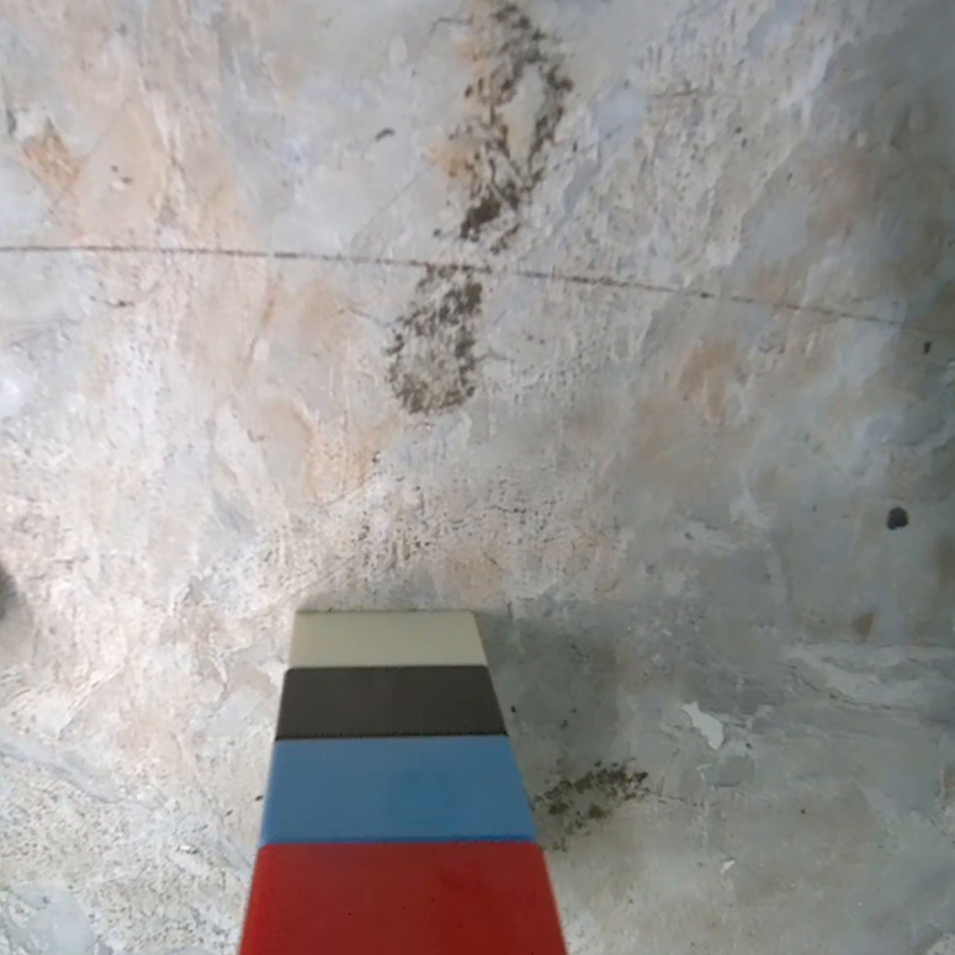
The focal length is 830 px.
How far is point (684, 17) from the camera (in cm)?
11.9
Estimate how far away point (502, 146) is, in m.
0.123
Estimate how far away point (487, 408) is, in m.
0.137
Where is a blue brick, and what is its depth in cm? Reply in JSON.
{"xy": [344, 786], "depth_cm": 10.1}
